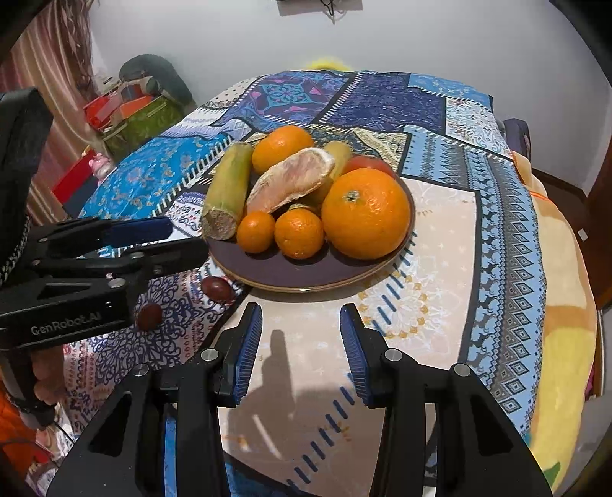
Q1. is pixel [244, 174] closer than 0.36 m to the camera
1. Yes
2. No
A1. 1

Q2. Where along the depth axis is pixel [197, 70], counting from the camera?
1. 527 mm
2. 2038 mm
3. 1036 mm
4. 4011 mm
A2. 3

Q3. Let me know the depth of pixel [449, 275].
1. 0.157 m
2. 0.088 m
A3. 1

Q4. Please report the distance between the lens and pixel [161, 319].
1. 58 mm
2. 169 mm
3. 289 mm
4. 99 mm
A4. 2

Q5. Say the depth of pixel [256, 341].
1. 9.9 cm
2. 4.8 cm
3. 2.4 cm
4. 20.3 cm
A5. 1

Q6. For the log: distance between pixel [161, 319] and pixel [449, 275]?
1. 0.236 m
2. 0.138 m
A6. 1

